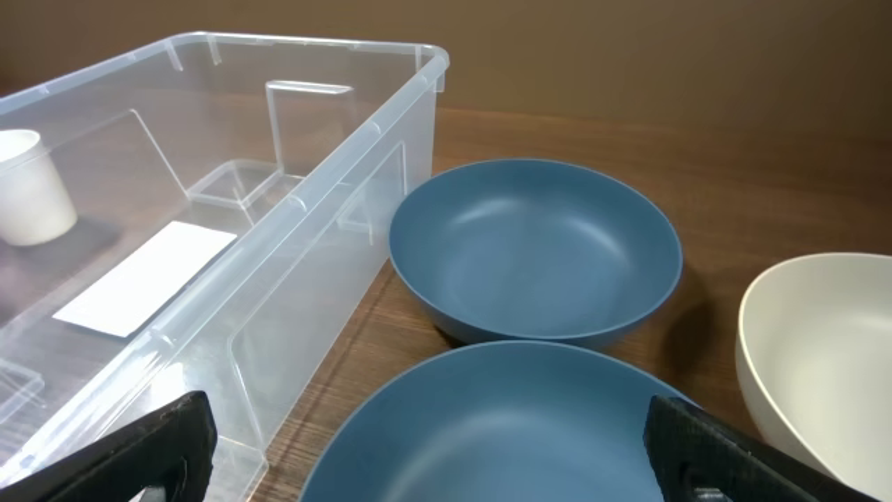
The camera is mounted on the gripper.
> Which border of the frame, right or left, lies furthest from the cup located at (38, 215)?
Right.
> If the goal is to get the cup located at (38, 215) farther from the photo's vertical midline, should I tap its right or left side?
Right.
